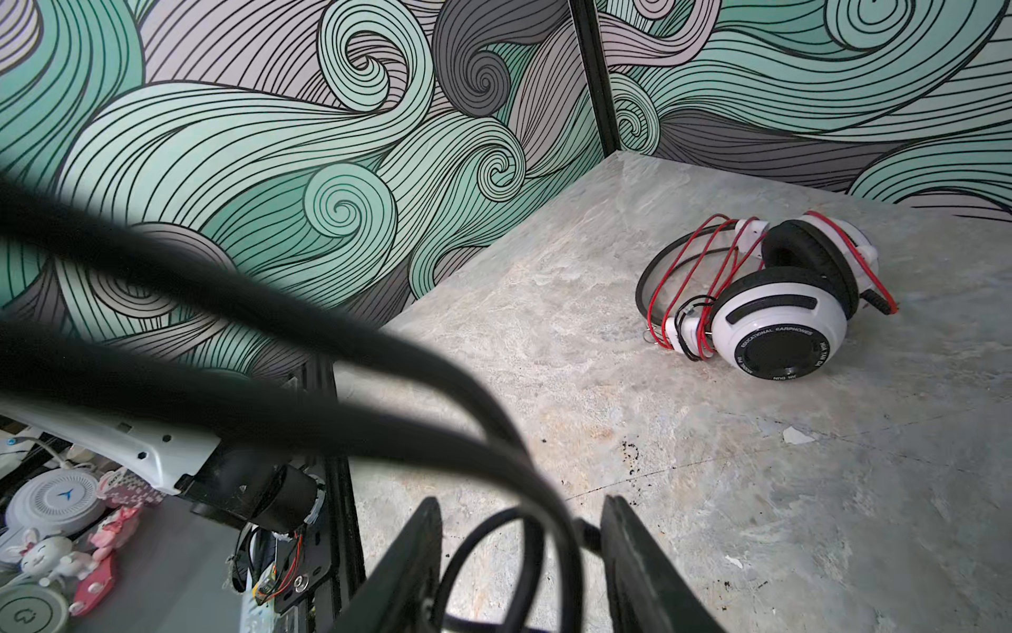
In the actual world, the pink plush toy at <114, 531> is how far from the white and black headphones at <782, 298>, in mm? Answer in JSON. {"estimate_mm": 904}
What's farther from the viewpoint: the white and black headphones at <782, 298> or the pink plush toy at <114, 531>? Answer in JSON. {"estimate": "pink plush toy"}
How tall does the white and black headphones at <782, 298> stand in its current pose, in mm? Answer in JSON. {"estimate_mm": 100}
